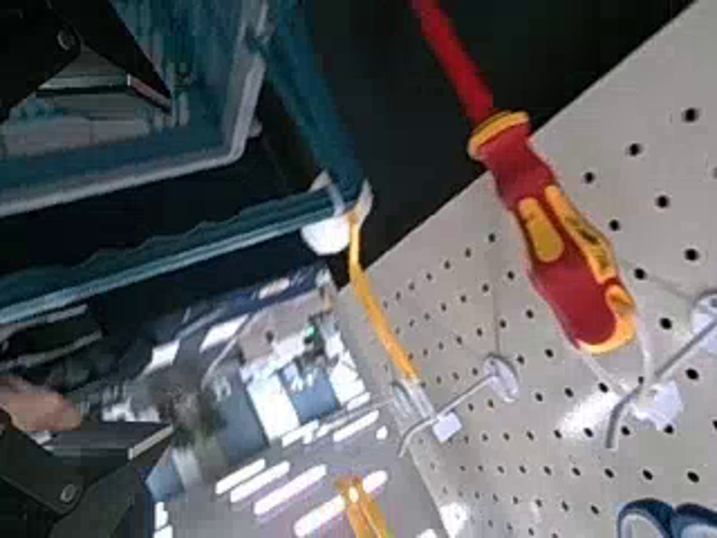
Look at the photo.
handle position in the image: [559, 245]
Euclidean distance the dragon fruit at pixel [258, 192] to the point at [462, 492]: no dragon fruit in this image
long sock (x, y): can't see any long sock
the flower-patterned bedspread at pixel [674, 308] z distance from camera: not in frame
